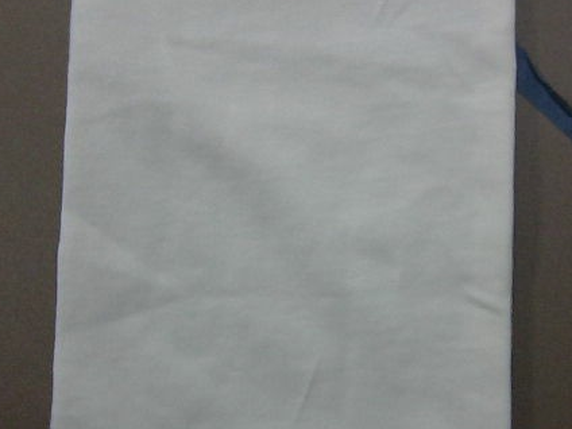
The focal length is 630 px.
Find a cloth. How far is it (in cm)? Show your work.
Location: (283, 344)
Edge pixels: (62, 244), (511, 249)
Span in the image = √((511 - 62)² + (249 - 244)²) = 449 px
Real span ≈ 12.2 cm
Depth = focal length × real span / span in the image = 630 × 12.2 / 449 = 17.1 cm
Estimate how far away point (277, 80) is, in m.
0.178
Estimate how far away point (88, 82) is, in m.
0.180
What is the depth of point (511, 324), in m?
0.167
